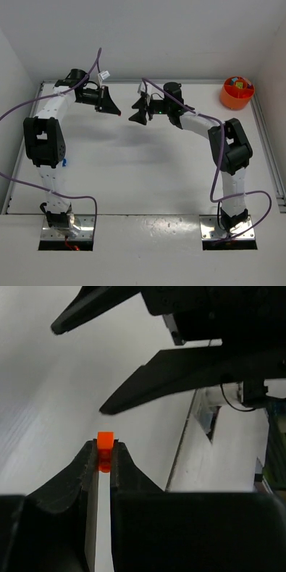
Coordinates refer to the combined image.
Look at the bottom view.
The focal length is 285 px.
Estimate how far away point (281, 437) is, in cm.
475.7
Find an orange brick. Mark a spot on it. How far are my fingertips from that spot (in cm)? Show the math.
Where the fingertips would meet: at (105, 448), depth ≈ 14.9 cm
Orange brick: at (104, 439), depth ≈ 14.1 cm
Forward = object depth - fingertip depth = 14.1 - 14.9 = -0.8 cm
Right of the fingertips ≈ -0.1 cm
Down from the fingertips ≈ -0.6 cm
Distance = sqrt(forward^2 + right^2 + down^2) = sqrt((-0.8)^2 + (-0.1)^2 + (-0.6)^2) = 1.0 cm
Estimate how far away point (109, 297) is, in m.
0.15
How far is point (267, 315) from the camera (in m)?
0.17
